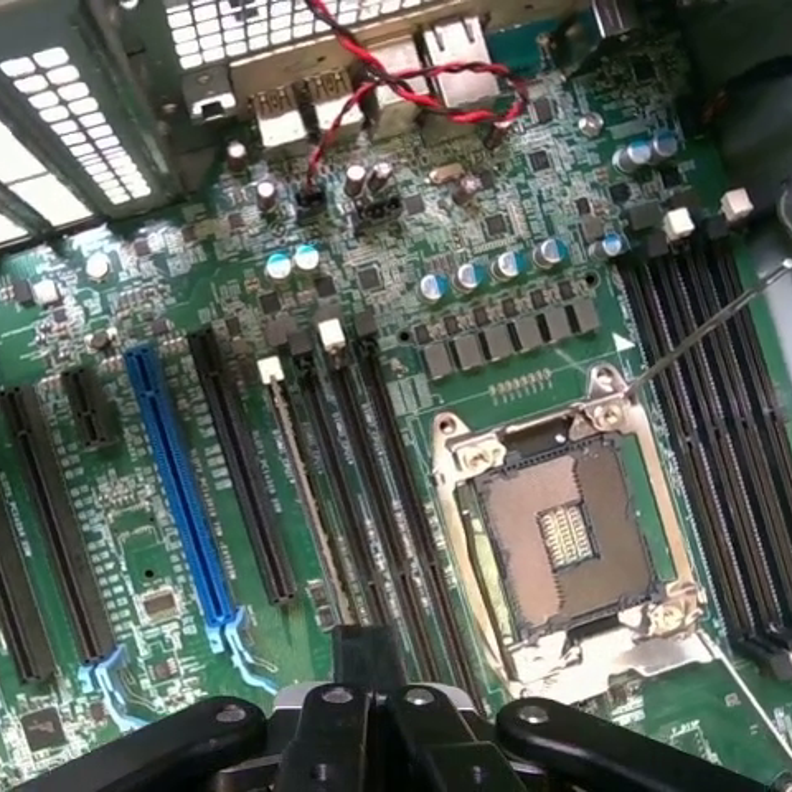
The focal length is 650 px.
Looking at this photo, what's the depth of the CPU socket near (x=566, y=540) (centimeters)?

Approx. 21.8cm.

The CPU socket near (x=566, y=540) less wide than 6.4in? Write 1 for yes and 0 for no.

1

